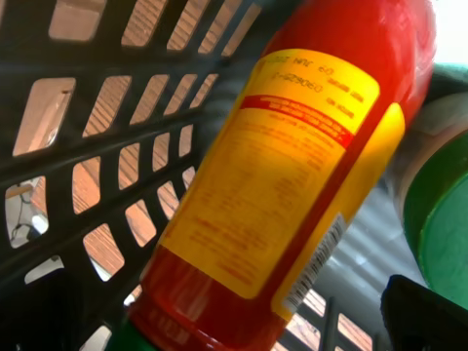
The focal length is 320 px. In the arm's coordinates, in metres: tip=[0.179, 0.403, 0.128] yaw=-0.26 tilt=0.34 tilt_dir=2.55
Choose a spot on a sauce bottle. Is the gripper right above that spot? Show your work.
Sauce bottle: pixel (330, 101)
Spot straight below the gripper: (227, 288)
Offset right in the picture ≈ 0.023 m
Offset up in the picture ≈ 0.055 m
Picture right, in the arm's axes = (cos(yaw), sin(yaw)) = (cos(-0.26), sin(-0.26)) = (0.966, -0.257)
Picture up, in the arm's axes = (-sin(yaw), cos(yaw)) = (0.257, 0.966)
Move = offset right × picture right + offset up × picture up = 0.023 × (0.966, -0.257) + 0.055 × (0.257, 0.966) = (0.036, 0.047) m
New position = tip + move = (0.179, 0.403) + (0.036, 0.047) = (0.215, 0.450) m
Length of the move = √(0.036² + 0.047²) = 0.059 m
Lined up (within 0.02 m)? 0.059 ≥ 0.02, so no
